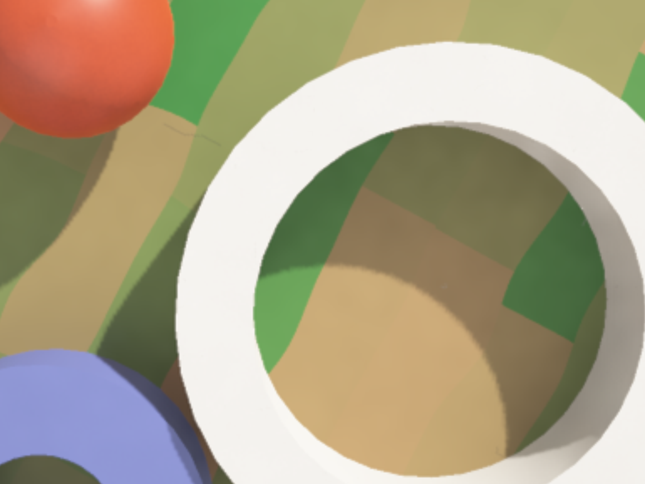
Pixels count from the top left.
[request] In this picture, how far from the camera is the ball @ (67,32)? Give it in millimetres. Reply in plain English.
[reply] It's roughly 196 mm from the lens.
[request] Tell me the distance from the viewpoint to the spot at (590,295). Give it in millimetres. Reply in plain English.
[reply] Maybe 245 mm.
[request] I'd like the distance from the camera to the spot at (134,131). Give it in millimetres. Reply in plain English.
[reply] I'd estimate 237 mm.
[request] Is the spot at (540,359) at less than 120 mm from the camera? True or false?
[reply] False
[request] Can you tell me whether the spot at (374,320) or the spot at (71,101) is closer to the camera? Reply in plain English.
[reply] The spot at (71,101) sits closer.
